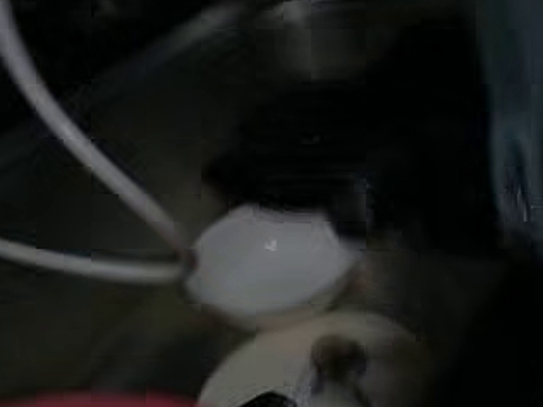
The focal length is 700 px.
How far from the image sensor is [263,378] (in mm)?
512

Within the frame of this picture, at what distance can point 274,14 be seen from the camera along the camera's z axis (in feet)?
2.13

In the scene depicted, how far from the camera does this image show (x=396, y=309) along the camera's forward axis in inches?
21.18

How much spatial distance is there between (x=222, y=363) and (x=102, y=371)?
8.9 cm

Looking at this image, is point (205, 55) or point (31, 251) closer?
point (31, 251)

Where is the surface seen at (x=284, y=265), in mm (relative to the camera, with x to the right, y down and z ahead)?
(11, 51, 570)

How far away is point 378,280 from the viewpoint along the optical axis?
0.57 metres

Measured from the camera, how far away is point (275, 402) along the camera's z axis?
0.351 ft

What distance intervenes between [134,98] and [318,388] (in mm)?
271

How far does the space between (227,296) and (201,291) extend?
2.2 cm

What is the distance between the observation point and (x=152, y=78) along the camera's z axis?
59.0 cm

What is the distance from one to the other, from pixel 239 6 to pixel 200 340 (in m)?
0.29

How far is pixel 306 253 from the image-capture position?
0.58 m

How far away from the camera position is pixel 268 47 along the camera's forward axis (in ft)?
2.13

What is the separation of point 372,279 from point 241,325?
114 millimetres

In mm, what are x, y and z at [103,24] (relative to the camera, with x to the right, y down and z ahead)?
(-131, -141, 596)

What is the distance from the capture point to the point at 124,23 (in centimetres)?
60.1

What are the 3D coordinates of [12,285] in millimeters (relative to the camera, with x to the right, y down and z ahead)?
(-168, 56, 481)

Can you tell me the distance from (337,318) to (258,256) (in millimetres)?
85
